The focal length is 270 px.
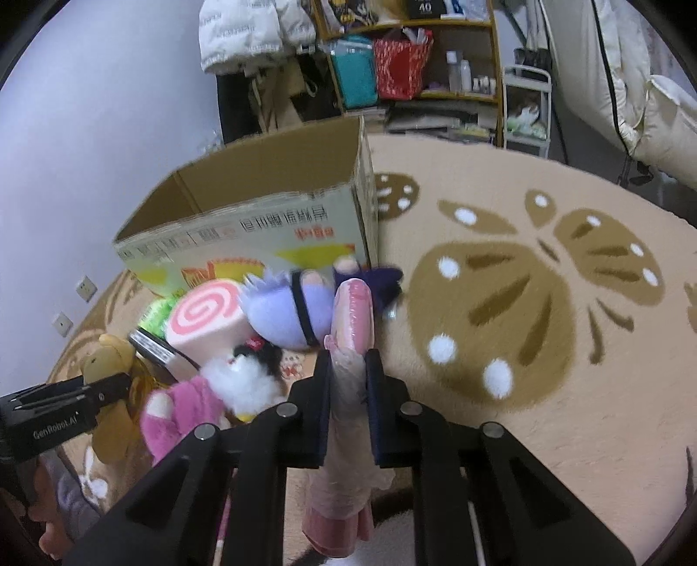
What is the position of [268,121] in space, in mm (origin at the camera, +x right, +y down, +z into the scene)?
(-355, -753, 1002)

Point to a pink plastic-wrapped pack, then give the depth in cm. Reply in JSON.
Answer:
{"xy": [351, 348], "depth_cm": 11.1}

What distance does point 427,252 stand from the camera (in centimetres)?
24.2

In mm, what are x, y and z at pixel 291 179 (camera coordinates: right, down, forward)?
(-65, -124, 283)

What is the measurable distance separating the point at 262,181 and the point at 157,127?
1.099m

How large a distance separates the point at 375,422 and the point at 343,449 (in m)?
0.032

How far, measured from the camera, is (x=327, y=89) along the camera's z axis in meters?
1.023

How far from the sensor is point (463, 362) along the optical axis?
171 millimetres

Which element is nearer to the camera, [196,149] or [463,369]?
[463,369]

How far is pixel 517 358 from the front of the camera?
16.1cm

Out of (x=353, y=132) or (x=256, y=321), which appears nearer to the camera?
(x=256, y=321)

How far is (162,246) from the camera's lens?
0.176 meters

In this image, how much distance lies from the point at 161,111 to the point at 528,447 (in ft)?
4.838

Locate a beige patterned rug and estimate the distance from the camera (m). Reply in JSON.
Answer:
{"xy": [523, 305], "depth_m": 0.185}

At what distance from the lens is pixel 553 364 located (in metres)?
0.148

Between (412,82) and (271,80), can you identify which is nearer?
(412,82)

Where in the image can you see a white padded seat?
(632,87)

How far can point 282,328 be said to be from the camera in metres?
0.158

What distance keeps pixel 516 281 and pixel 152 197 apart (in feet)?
1.269

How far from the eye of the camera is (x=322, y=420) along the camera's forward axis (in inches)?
2.80
